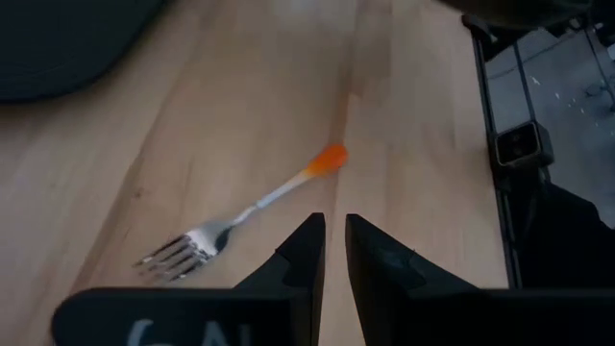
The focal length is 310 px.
> Is 20 cm more than the distance from the fingertips to the fork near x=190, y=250?
yes
